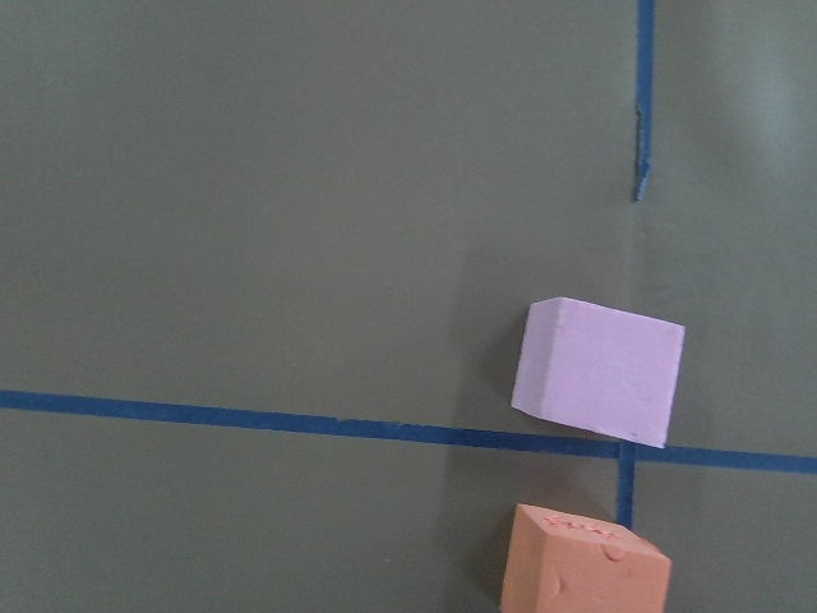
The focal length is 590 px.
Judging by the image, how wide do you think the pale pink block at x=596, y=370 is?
about 7.3 centimeters
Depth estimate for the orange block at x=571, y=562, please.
about 26.5 centimeters
